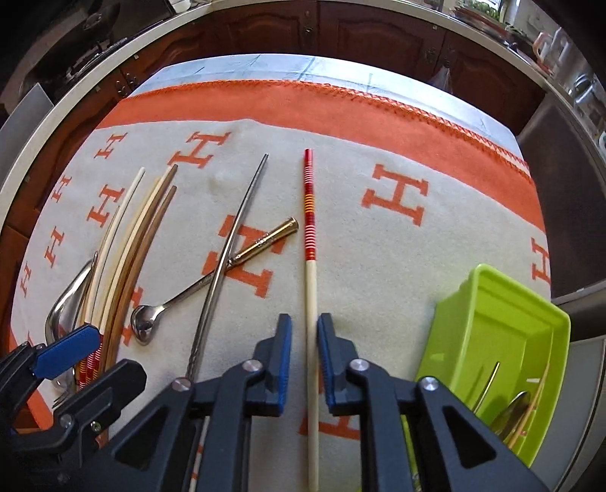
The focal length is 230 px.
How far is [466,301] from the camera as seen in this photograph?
0.088 m

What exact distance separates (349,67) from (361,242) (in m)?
0.274

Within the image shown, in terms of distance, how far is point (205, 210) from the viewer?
0.505 feet

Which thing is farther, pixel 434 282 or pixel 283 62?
pixel 283 62

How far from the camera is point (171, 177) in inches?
6.50

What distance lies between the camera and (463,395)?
0.106 m

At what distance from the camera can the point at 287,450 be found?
0.337 ft

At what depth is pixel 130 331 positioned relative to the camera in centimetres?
12.6

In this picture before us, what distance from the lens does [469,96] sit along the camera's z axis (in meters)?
0.453

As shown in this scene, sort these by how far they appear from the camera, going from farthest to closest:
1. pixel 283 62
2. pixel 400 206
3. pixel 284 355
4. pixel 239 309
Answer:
pixel 283 62
pixel 400 206
pixel 239 309
pixel 284 355

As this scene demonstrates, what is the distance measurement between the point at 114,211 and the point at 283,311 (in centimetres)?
18.5

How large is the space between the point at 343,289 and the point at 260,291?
4.9cm

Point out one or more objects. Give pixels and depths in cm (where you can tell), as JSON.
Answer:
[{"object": "H-patterned cloth", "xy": [397, 245], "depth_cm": 14.3}, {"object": "lime green bin", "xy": [503, 325]}]

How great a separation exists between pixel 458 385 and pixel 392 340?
61 millimetres

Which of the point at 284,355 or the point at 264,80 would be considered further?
the point at 264,80

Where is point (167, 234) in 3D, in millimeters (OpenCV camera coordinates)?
(-101, -20, 149)

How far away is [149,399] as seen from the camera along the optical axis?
0.111 meters

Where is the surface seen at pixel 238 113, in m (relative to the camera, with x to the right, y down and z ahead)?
(-0.065, -0.147, 0.191)
